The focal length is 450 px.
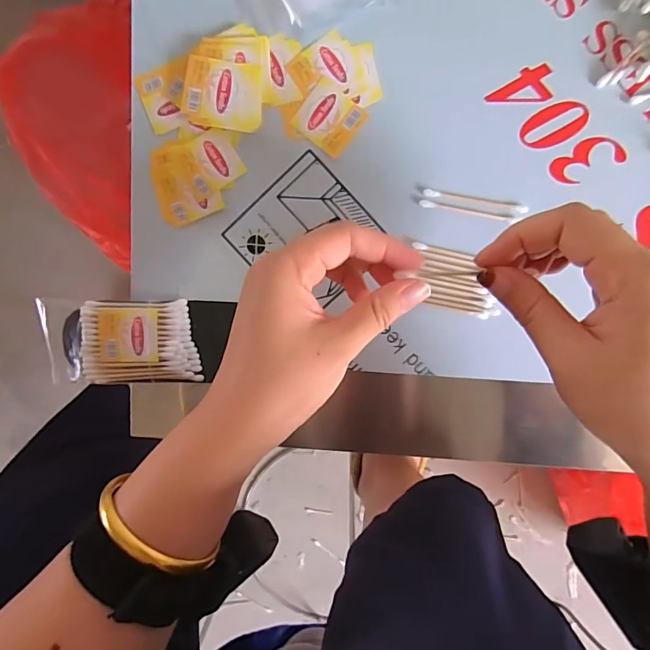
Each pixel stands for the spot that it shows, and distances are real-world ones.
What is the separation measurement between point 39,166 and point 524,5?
57.3 cm

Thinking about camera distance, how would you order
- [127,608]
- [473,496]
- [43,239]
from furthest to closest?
1. [43,239]
2. [473,496]
3. [127,608]

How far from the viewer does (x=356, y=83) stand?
0.32 meters

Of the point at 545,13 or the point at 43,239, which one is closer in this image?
the point at 545,13

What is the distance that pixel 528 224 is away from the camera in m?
0.21

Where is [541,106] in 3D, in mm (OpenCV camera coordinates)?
(150, -151, 309)

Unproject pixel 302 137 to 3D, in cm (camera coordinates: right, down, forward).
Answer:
(-1.6, -13.5, 32.3)

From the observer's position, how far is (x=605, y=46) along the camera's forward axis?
11.92 inches

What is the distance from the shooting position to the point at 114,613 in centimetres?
19.3

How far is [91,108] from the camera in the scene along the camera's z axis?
575mm

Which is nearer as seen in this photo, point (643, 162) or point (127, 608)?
point (127, 608)

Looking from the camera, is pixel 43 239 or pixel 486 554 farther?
pixel 43 239

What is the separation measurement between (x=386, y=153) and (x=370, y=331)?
15.9 centimetres

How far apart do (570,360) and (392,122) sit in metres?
0.21

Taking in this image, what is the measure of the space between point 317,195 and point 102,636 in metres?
0.28

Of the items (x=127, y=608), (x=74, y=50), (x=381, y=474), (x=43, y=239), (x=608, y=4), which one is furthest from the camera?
(x=43, y=239)

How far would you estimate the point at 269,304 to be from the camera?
216mm

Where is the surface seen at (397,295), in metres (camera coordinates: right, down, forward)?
(0.037, -0.015, 0.228)

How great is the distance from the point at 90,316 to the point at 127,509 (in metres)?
0.17

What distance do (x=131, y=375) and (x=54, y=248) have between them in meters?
0.78

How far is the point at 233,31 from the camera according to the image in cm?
31.9

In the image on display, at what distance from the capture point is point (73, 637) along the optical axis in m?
0.19

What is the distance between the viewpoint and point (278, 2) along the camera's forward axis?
0.31m
